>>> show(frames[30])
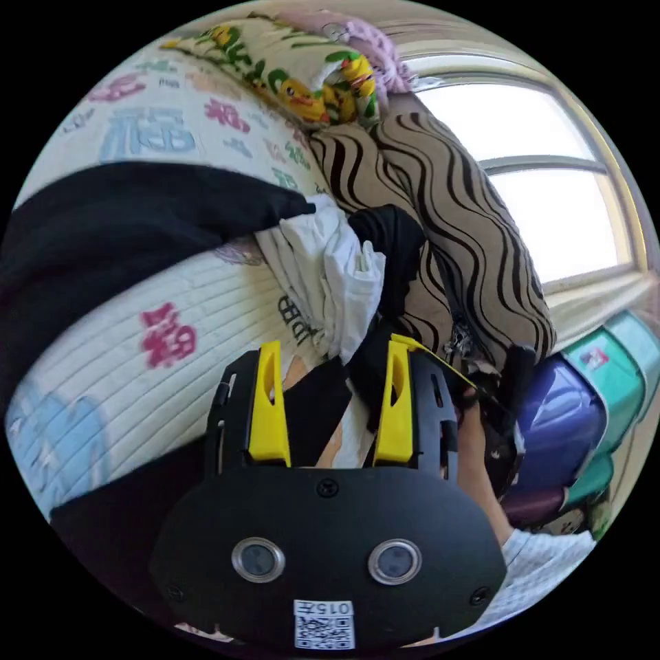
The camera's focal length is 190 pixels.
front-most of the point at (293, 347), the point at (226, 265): The point at (226, 265).
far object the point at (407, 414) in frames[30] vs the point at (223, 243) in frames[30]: The point at (223, 243) in frames[30].
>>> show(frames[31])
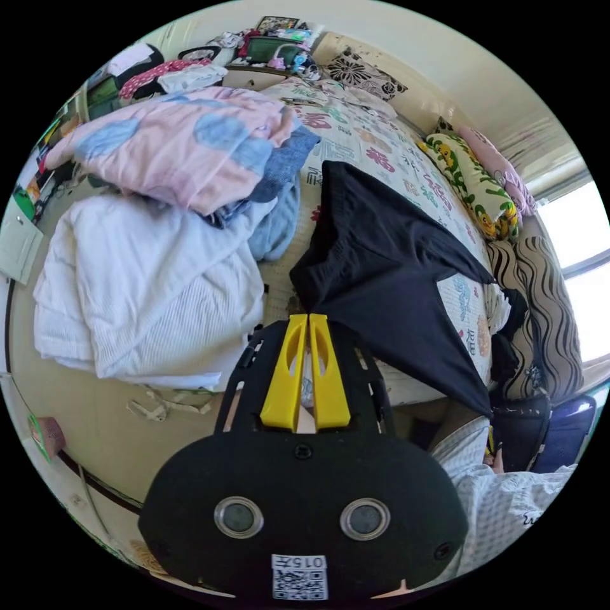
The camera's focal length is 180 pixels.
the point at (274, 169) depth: 12.7 cm.
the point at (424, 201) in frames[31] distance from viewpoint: 46.4 cm.
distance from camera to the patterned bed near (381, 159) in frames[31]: 44.2 cm.
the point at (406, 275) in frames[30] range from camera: 43.6 cm.
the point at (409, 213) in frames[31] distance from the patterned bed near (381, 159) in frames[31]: 27.2 cm.
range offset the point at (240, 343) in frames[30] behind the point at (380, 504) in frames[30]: 10.5 cm.
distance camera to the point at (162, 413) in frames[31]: 47.8 cm.
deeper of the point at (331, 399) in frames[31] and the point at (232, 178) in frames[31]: The point at (232, 178) in frames[31].
